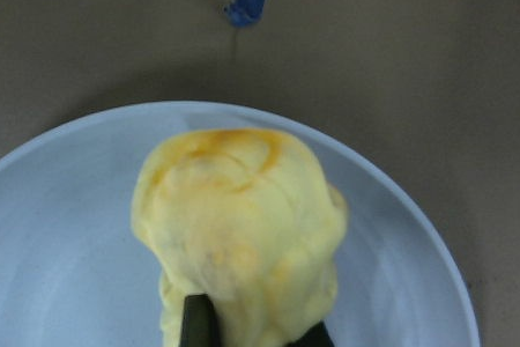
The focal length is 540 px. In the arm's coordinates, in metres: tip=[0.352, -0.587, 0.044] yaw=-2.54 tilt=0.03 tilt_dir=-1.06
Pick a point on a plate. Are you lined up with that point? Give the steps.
Plate: at (29, 289)
Spot straight below the gripper: (249, 327)
Error right in the image ~ -0.079 m
Error up in the image ~ -0.002 m
Image right, in the arm's axes = (cos(yaw), sin(yaw)) = (cos(-2.54), sin(-2.54)) = (-0.824, -0.566)
Image up, in the arm's axes = (-sin(yaw), cos(yaw)) = (0.566, -0.824)
Move = error right * image right + error up * image up = -0.079 * (-0.824, -0.566) + (-0.002) * (0.566, -0.824) = (0.064, 0.046) m
Target = tip + move = (0.352, -0.587) + (0.064, 0.046) = (0.416, -0.541) m
Distance to move = sqrt(0.064**2 + 0.046**2) = 0.079 m
Lined up (within 0.02 m)? 0.079 >= 0.02, so no
